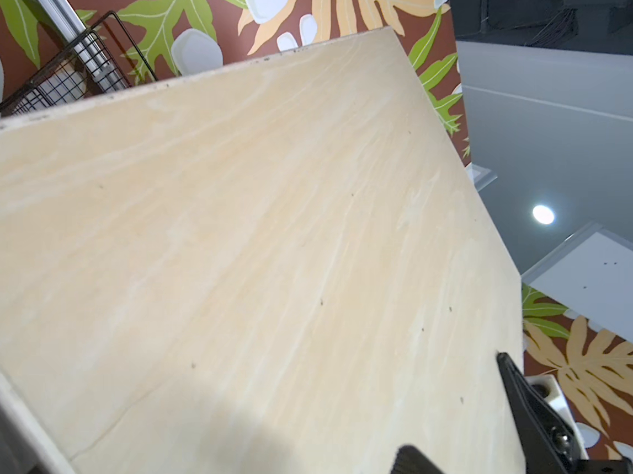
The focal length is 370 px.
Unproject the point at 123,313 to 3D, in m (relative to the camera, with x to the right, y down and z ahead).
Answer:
(-0.047, 0.018, 0.082)

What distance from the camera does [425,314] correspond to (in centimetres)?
23.4

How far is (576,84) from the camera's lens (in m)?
2.095

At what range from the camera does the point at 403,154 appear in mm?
295

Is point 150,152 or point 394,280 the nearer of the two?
point 150,152

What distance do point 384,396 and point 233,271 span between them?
93 mm

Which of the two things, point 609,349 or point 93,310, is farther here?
point 609,349

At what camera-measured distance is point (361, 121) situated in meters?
0.251

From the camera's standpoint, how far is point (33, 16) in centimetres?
42.1

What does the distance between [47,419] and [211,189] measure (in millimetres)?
80

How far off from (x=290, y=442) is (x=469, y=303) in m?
0.228

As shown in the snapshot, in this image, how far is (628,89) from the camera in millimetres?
1937

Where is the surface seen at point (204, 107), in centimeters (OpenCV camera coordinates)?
(-4.2, -4.5, 13.3)

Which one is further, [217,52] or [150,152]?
[217,52]

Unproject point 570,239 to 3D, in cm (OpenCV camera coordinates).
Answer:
(69.0, 1.4, 124.2)

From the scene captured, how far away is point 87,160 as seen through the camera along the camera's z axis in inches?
3.41

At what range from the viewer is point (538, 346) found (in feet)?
3.090

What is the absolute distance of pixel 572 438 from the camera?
315 millimetres

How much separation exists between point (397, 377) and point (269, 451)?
0.301ft

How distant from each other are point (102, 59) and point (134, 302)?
51.6cm

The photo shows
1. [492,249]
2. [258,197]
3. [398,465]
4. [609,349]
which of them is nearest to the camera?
[398,465]

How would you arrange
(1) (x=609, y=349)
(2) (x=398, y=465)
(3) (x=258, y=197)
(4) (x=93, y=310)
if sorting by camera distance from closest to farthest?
(4) (x=93, y=310)
(2) (x=398, y=465)
(3) (x=258, y=197)
(1) (x=609, y=349)

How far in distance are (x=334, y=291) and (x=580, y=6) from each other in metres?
2.739
